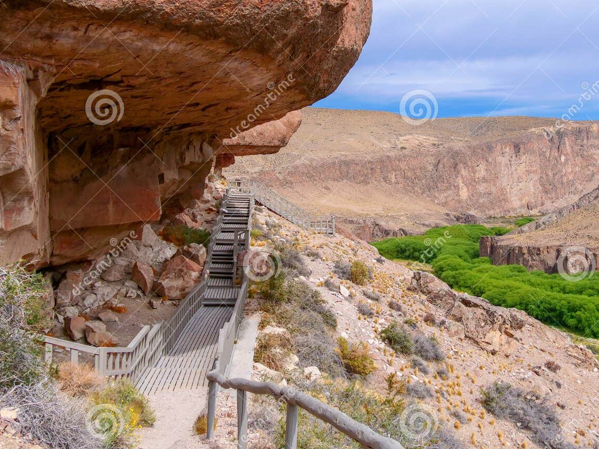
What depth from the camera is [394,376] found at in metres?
11.9

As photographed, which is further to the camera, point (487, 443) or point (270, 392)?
point (487, 443)

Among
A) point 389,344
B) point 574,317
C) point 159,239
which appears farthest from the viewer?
point 574,317

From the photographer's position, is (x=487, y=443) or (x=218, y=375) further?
(x=487, y=443)

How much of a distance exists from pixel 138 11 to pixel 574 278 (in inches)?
1764

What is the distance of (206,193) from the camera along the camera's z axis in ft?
85.8

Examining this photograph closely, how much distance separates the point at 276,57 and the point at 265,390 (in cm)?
484

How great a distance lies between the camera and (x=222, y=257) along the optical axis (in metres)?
18.0

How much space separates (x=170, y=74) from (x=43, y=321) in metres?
4.15

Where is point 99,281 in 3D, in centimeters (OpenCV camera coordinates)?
(-471, 134, 1340)

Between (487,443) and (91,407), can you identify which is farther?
(487,443)

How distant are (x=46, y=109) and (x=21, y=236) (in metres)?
1.92

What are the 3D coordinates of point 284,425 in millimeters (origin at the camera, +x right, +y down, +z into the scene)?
(-162, 2230, 6216)

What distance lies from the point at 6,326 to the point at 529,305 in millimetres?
36803

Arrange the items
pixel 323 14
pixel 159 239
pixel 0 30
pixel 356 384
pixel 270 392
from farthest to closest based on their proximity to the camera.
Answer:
pixel 159 239, pixel 356 384, pixel 323 14, pixel 0 30, pixel 270 392

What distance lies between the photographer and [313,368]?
10.4 m

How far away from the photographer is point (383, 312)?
16470 millimetres

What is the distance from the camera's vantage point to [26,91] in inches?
255

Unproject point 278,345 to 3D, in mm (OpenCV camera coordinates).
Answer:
(-397, 2397, 11059)

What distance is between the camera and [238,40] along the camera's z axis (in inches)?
269

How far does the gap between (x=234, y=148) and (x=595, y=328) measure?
1036 inches

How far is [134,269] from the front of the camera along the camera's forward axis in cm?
1427

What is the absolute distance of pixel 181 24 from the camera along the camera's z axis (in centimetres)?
620
